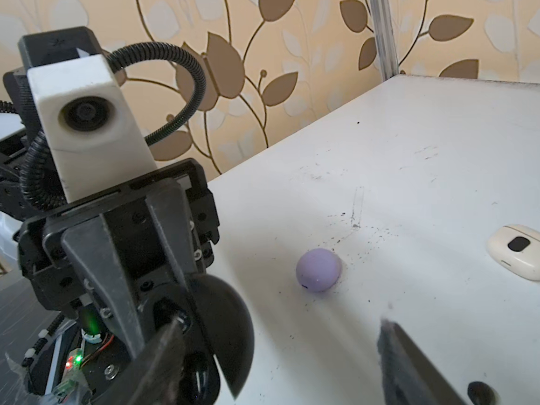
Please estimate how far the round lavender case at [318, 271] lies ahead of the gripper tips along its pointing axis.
19.3cm
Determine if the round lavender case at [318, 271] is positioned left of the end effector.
no
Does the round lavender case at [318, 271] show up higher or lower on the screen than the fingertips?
higher
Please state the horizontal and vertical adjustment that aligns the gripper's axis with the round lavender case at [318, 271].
right by 4.6cm, down by 16.6cm
